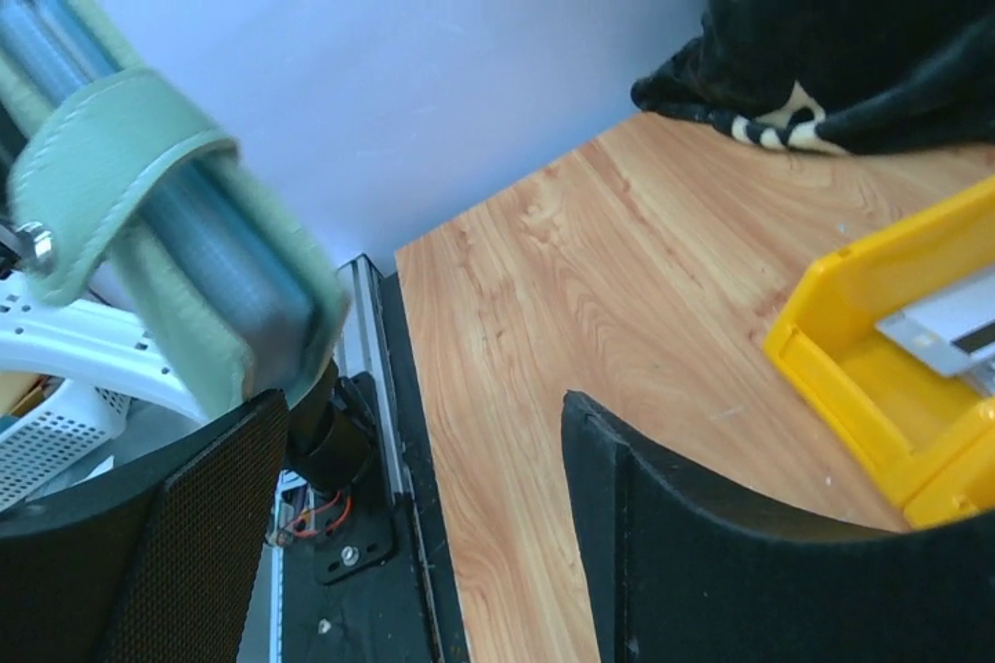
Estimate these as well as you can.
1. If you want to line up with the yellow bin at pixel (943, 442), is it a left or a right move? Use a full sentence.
Horizontally, the yellow bin at pixel (943, 442) is offset from the gripper to the right.
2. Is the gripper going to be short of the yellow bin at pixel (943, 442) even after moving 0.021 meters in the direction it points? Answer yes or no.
Yes.
